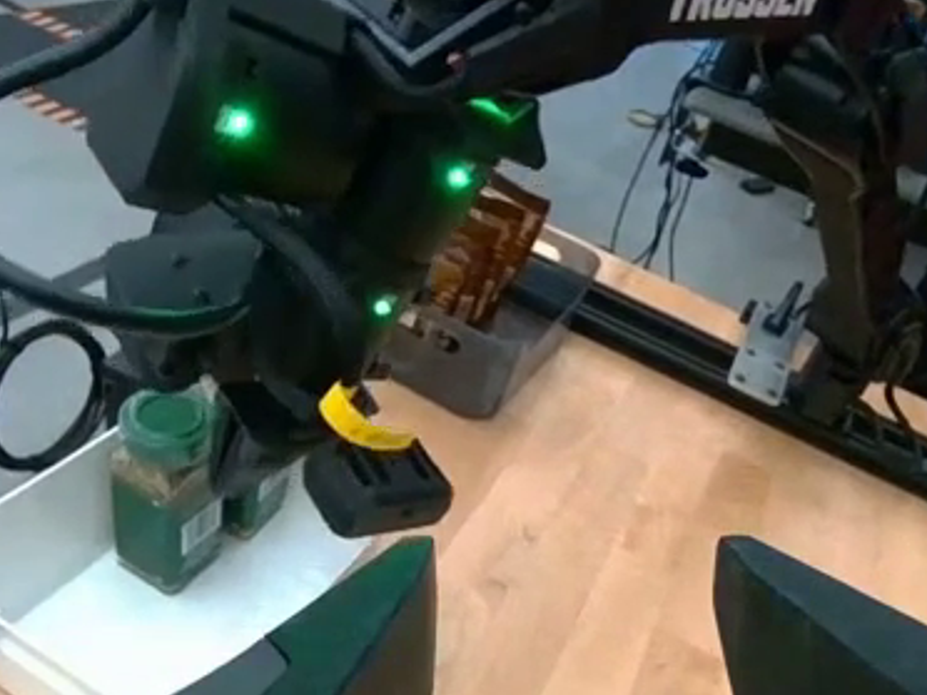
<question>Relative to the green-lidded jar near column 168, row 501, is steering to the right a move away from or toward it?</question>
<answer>away from</answer>
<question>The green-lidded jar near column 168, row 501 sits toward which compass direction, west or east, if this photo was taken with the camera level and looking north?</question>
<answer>west</answer>
